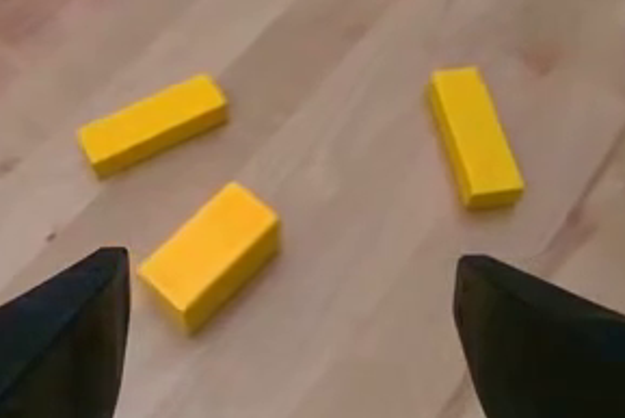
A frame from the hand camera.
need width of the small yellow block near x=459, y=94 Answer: 0.027 m
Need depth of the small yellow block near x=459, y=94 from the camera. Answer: 0.353 m
